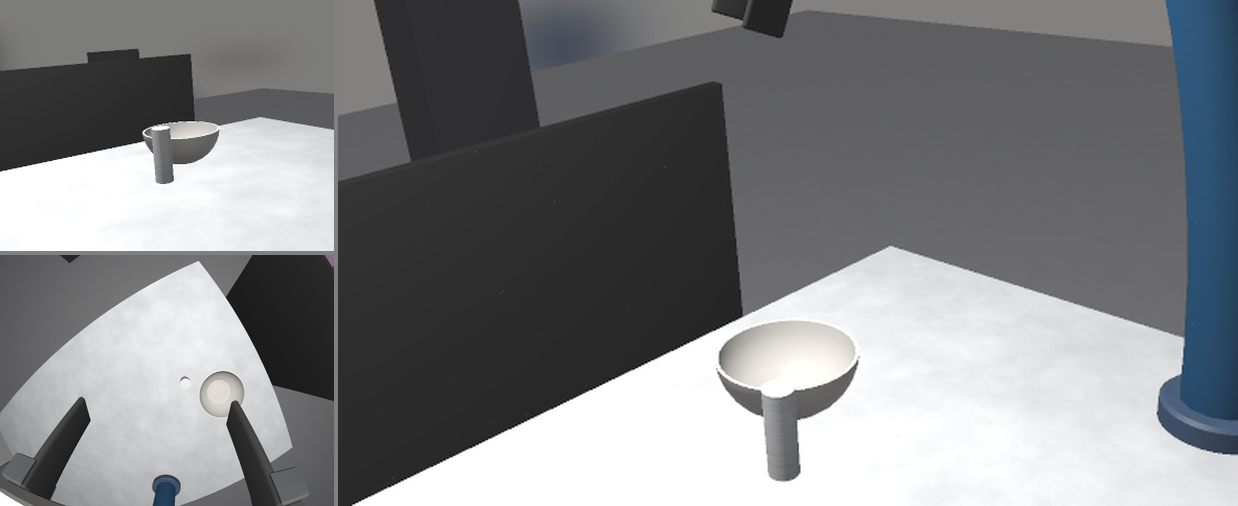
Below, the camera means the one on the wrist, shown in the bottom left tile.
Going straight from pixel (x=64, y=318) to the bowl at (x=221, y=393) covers 133 centimetres.
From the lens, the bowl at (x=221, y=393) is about 44 centimetres away.
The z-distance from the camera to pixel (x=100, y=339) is 46 centimetres.
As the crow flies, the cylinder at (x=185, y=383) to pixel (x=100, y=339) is 28 centimetres.
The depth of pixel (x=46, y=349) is 120 centimetres.
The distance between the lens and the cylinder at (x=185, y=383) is 38 centimetres.
